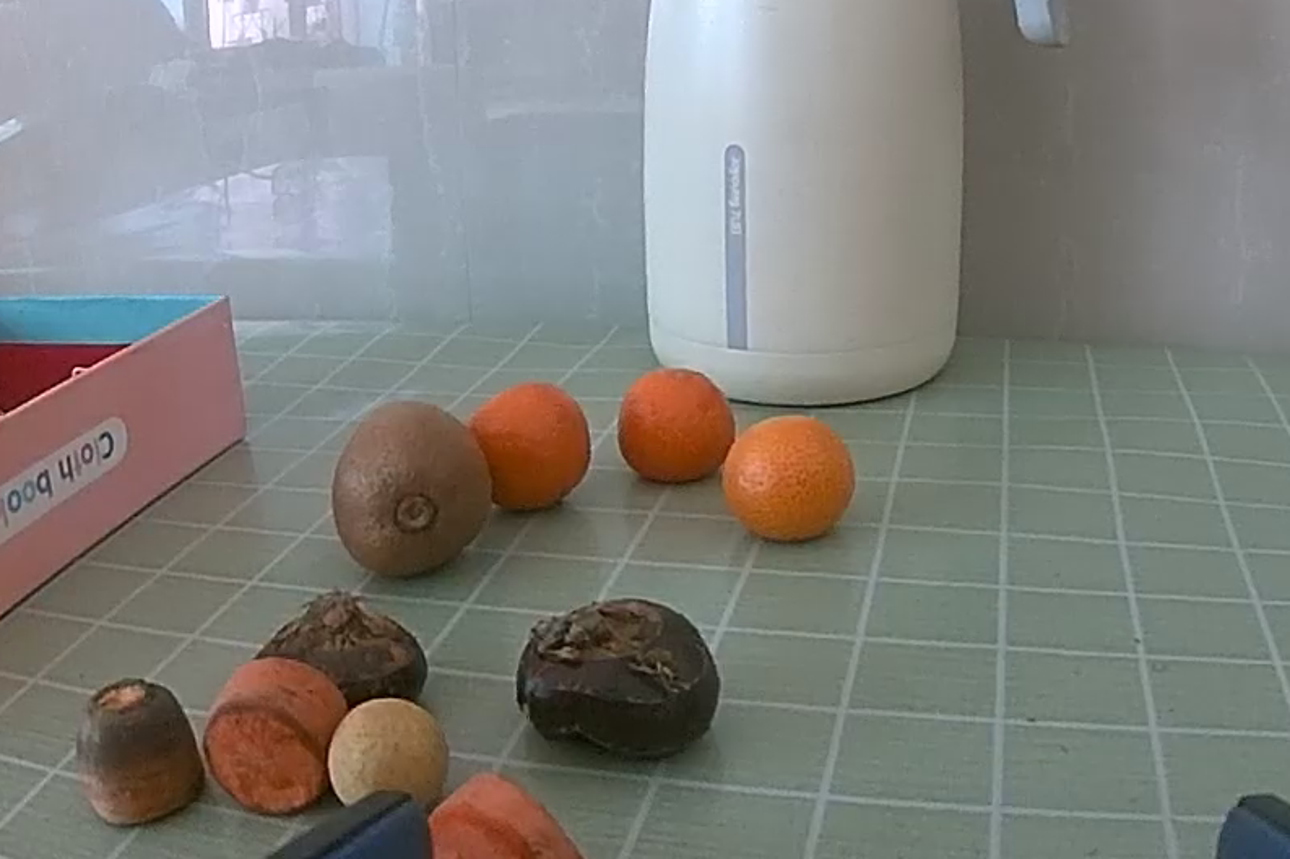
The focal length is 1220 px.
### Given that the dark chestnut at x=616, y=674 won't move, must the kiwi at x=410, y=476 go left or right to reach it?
right

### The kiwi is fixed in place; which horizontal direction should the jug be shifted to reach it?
left

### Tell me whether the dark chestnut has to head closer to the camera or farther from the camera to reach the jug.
farther

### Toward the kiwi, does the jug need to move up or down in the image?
down

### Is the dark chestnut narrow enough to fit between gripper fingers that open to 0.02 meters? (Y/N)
N

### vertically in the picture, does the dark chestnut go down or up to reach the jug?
up

